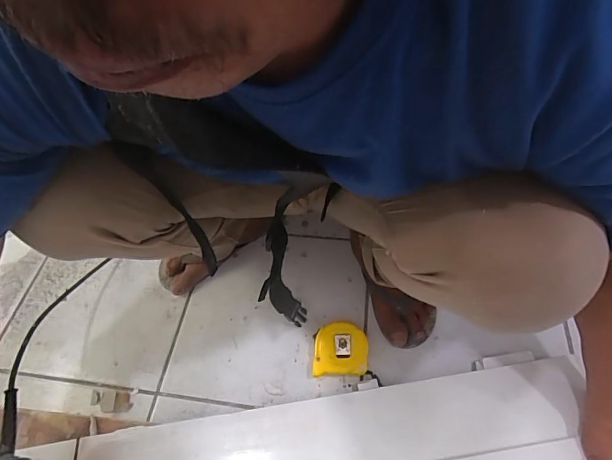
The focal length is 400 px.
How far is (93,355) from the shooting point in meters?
0.628

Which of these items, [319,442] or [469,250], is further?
[319,442]

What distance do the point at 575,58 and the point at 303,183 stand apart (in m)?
0.229

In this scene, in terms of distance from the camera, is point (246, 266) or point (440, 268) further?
point (246, 266)

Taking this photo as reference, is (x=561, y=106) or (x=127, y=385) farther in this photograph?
(x=127, y=385)

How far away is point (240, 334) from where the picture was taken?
63.2cm

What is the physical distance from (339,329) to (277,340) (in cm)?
10.6

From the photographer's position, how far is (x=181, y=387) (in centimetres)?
59.1

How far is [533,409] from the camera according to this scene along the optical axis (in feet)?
1.684

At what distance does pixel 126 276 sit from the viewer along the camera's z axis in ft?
2.316

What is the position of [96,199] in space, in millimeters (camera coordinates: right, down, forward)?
(-176, -26, 335)

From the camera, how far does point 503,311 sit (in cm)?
28.6

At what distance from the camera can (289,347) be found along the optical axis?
2.003 feet

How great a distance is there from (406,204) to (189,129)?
0.175 meters

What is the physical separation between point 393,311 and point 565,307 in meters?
0.337

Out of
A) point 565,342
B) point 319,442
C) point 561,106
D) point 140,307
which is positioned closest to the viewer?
point 561,106

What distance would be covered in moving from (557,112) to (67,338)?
718 millimetres

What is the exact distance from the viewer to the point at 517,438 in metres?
0.495

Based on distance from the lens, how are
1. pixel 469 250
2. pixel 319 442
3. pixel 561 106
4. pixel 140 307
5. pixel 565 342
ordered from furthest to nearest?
pixel 140 307 → pixel 565 342 → pixel 319 442 → pixel 469 250 → pixel 561 106

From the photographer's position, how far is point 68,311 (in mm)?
666

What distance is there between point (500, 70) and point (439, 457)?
46.9 cm

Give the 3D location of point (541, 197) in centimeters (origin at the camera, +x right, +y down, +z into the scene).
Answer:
(15.3, -2.1, 25.9)

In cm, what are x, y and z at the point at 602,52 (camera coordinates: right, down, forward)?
(13.4, -8.0, 18.0)
